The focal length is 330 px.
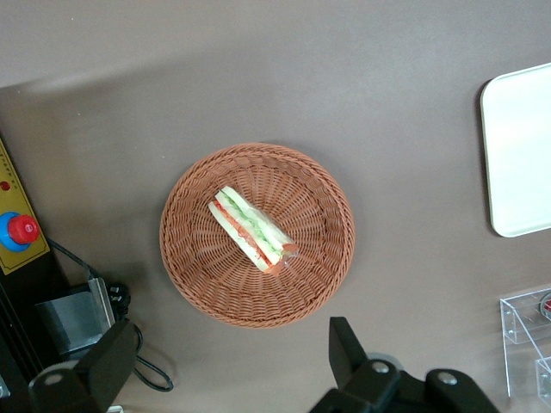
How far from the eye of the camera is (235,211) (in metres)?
0.48

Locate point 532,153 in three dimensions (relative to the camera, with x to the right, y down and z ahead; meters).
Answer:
(0.412, -0.093, 0.537)

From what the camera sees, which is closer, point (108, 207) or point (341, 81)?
point (341, 81)

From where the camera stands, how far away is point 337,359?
0.13 metres

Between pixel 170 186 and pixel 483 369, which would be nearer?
pixel 170 186

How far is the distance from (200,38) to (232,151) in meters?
0.18

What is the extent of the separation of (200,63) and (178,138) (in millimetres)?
116

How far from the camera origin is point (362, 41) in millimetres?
491

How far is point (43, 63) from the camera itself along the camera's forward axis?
484mm

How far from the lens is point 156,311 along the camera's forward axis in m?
0.58

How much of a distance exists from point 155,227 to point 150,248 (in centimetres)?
3.8

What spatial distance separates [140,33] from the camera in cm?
47.9

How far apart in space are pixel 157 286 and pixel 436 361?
1.757 feet

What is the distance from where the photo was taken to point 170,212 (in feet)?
1.59

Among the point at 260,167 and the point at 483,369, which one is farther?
the point at 483,369

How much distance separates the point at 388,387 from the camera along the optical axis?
9.4 centimetres

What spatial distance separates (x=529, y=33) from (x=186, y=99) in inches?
20.47

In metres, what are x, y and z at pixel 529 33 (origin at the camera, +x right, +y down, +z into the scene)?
(0.373, -0.263, 0.496)

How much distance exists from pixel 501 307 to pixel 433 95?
405mm

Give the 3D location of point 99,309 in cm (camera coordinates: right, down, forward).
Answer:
(-26.4, 14.6, 49.1)

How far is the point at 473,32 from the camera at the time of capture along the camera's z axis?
0.49 m
